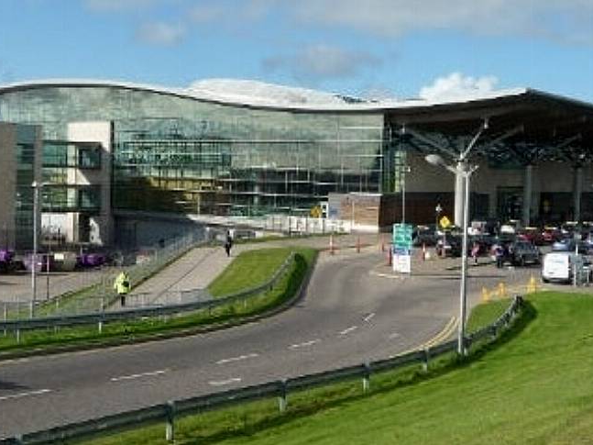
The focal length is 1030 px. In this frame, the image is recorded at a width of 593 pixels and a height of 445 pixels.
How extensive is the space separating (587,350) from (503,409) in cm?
996

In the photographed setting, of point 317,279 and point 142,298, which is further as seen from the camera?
point 317,279

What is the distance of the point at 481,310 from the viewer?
129 feet

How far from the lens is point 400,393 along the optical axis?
2189 centimetres

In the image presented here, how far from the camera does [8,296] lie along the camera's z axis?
193 ft

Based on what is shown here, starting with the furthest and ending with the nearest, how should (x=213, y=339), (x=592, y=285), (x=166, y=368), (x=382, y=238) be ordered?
1. (x=382, y=238)
2. (x=592, y=285)
3. (x=213, y=339)
4. (x=166, y=368)

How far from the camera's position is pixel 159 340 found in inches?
1248

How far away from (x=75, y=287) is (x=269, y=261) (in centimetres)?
1404

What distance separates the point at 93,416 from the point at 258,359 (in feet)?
28.3

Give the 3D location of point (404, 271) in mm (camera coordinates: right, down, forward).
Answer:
(5491, 2467, 52350)

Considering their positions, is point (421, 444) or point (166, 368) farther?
point (166, 368)

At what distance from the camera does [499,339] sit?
30.9 metres

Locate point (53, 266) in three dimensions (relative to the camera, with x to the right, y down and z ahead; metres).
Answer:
(-17.39, 3.15, 74.66)

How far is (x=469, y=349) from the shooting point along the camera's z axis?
93.6 feet

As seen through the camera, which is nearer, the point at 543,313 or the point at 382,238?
the point at 543,313

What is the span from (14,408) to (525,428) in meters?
11.0

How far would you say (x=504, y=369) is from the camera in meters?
24.0

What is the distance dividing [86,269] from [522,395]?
61.9 m

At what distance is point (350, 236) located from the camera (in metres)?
79.7

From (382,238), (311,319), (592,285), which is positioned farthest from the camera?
(382,238)

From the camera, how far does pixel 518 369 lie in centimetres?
2349

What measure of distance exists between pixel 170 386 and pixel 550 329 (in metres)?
14.0

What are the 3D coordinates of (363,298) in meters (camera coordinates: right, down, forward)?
(2.90, 3.30, 44.71)
